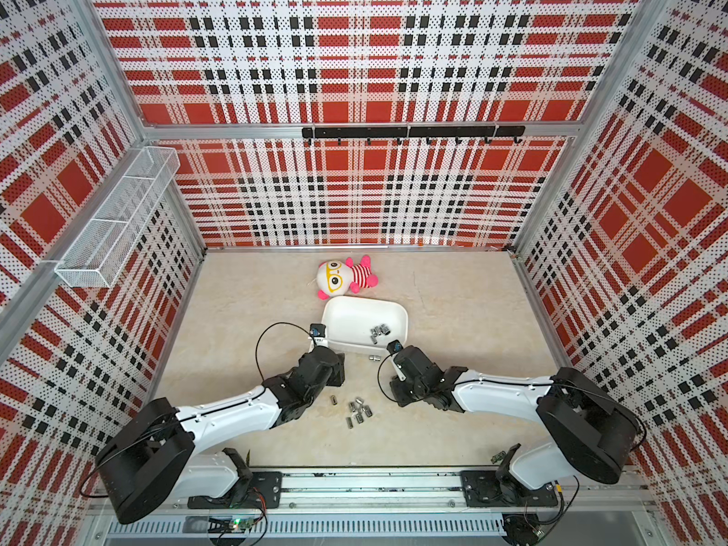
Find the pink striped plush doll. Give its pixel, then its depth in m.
(334, 278), 1.054 m
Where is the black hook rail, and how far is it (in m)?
(337, 133), 0.898 m
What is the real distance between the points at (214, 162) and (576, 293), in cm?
113.4
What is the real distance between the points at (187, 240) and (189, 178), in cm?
23.9
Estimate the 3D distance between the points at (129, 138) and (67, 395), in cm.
63.9
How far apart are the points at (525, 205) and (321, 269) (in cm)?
72.3
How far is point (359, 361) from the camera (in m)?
0.95
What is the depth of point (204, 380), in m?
0.92
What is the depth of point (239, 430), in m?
0.53
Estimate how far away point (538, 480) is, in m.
0.60
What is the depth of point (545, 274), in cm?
113.0
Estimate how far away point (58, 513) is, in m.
0.66
